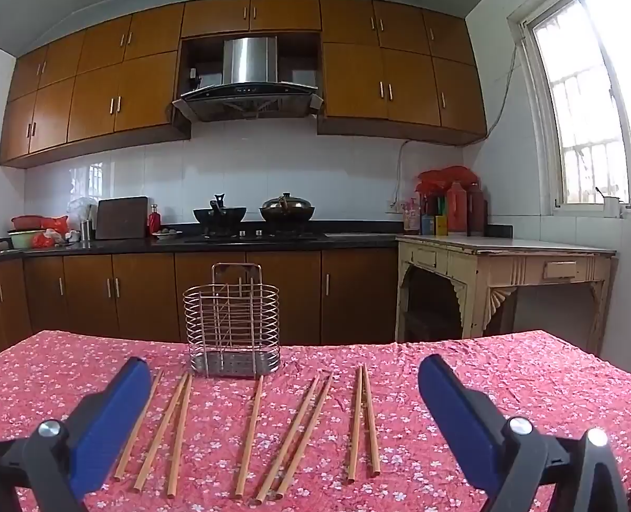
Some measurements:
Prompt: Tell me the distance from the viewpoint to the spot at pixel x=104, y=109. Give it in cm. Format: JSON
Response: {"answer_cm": 155.2}

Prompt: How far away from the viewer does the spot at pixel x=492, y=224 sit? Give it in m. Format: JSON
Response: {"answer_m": 1.877}

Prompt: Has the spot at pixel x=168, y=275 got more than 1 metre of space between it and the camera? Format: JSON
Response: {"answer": true}

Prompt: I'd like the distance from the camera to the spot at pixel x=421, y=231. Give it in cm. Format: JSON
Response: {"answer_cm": 203.4}

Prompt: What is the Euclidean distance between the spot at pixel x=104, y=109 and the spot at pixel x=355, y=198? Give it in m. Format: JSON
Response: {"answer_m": 1.759}

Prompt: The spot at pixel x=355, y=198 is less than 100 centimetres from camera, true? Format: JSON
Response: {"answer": false}

